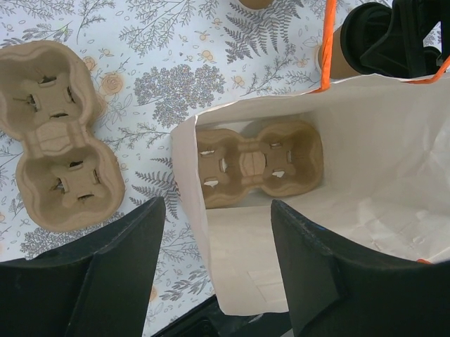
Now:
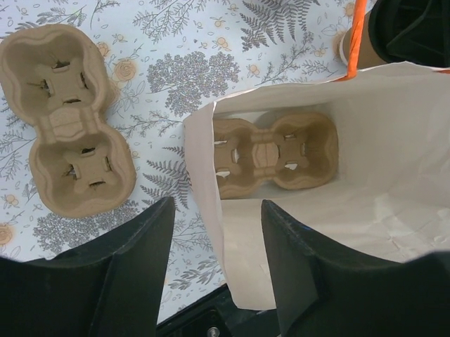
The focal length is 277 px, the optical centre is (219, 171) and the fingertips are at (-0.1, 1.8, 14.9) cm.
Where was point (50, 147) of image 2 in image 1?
[37, 162]
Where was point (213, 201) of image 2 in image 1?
[199, 210]
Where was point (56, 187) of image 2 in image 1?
[44, 202]
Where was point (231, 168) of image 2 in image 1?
[219, 177]
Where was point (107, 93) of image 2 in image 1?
[95, 106]
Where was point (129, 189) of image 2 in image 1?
[117, 201]
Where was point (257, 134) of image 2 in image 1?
[244, 143]
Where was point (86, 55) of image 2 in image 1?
[73, 70]
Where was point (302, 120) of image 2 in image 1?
[287, 128]
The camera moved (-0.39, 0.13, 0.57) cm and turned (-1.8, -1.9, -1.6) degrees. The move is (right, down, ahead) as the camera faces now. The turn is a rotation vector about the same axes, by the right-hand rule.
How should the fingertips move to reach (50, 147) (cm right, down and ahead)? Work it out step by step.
Same point in image 1: (37, 162)
Lens distortion: small
With the camera's turn undone = (37, 162) rotated by (1.8, 1.9, 1.6) degrees = (50, 149)
Shift in y = 149 - 147 = 2 px, too small to triangulate
Estimated depth ≈ 31.8 cm
Right of the camera ≈ -19.6 cm
Down from the camera ≈ -2.7 cm
Offset = (right, down, depth) - fingertips = (-19.6, -2.7, 31.8) - (-0.1, 1.8, 14.9) = (-19.5, -4.5, 16.9) cm
Would the fingertips close on that exact spot? no
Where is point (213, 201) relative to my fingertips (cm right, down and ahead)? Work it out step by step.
Same point in image 1: (199, 210)
Lens distortion: small
With the camera's turn undone = (199, 210) rotated by (1.8, 1.9, 1.6) degrees = (207, 201)
Shift in x = 207 - 213 = -6 px, too small to triangulate
Estimated depth ≈ 16.4 cm
Right of the camera = (x - centre x) * depth / focal length = (213 - 219) * 16.4 / 277 = -0.4 cm
Down from the camera = (y - centre y) * depth / focal length = (201 - 171) * 16.4 / 277 = 1.8 cm
Offset = (right, down, depth) - fingertips = (-0.4, 1.8, 16.4) - (-0.1, 1.8, 14.9) = (-0.3, 0.0, 1.5) cm
Would the fingertips close on that exact spot? maybe
